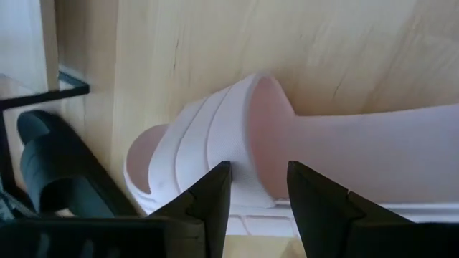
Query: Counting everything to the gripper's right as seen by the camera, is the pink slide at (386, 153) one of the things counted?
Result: Yes
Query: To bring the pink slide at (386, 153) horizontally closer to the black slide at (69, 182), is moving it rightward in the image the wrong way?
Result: Yes
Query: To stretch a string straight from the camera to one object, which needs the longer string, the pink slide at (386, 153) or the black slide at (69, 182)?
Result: The black slide
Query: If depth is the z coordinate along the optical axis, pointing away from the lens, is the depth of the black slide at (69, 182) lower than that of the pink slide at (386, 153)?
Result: No
